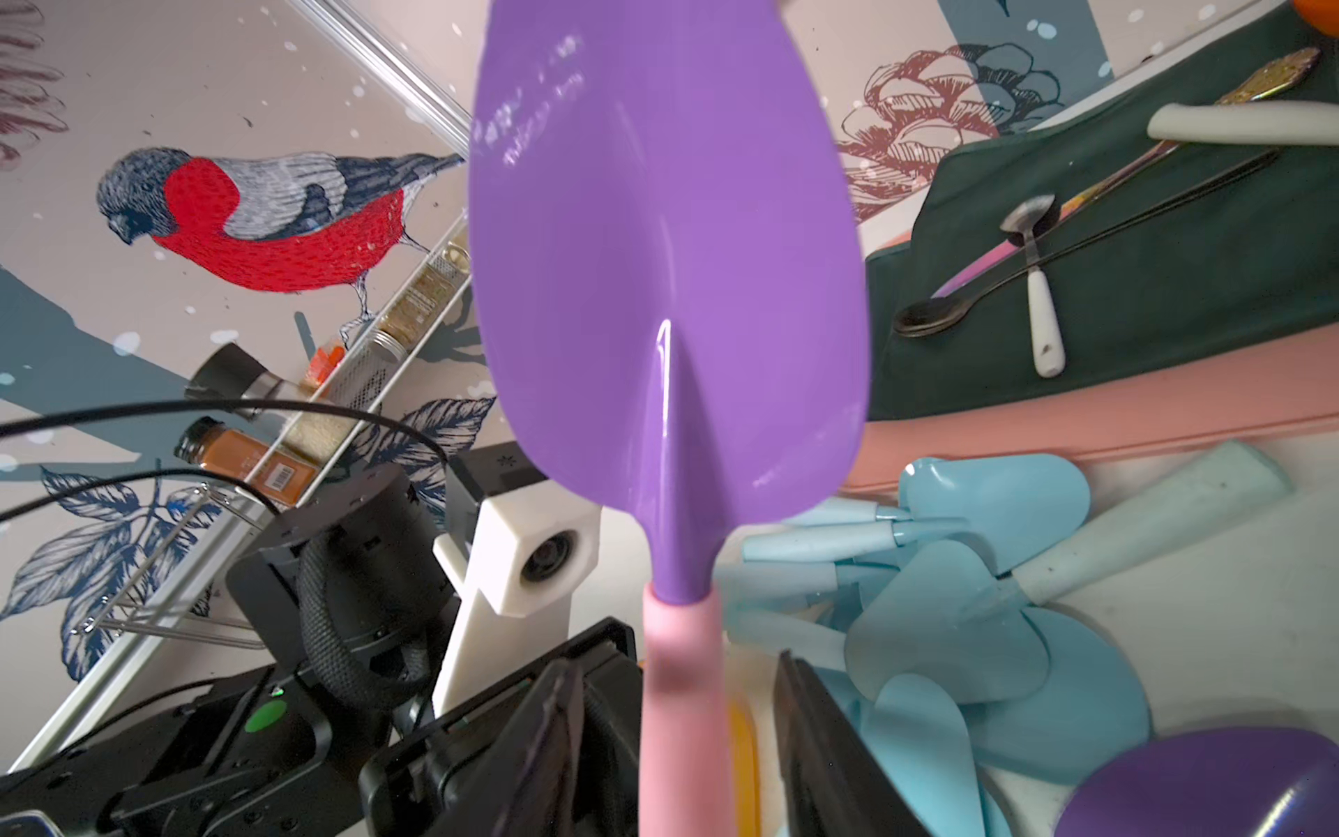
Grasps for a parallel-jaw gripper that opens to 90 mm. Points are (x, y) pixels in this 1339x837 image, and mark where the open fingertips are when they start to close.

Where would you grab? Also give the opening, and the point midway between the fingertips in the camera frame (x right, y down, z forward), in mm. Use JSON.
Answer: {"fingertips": [[907, 301], [939, 352]], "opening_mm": 71, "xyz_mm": [206, -68, 386]}

